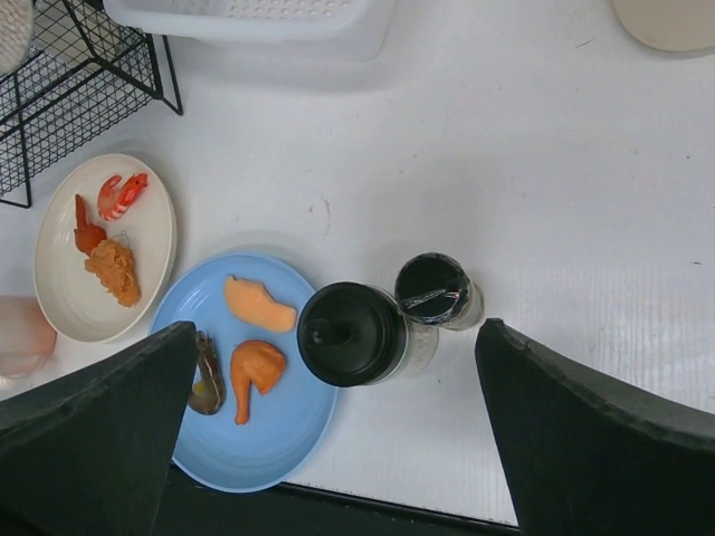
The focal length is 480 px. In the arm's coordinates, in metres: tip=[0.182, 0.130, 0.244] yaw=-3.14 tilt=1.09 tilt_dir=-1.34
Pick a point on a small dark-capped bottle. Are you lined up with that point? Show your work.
Small dark-capped bottle: pixel (436, 290)
Where the gripper would land if lowered vertically: (465, 340)
Offset right in the image: about 0.003 m
Offset up in the image: about 0.025 m
Image right, in the arm's axes = (cos(yaw), sin(yaw)) = (cos(-3.14), sin(-3.14)) = (-1.000, -0.002)
Image up, in the arm's axes = (-sin(yaw), cos(yaw)) = (0.002, -1.000)
Move = offset right * image right + offset up * image up = 0.003 * (-1.000, -0.002) + 0.025 * (0.002, -1.000) = (-0.003, -0.025) m
Target = tip + move = (0.182, 0.130) + (-0.003, -0.025) = (0.179, 0.105) m
Length of the move = sqrt((-0.003)^2 + (-0.025)^2) = 0.025 m
Lined up (within 0.02 m)? 0.025 >= 0.02, so no
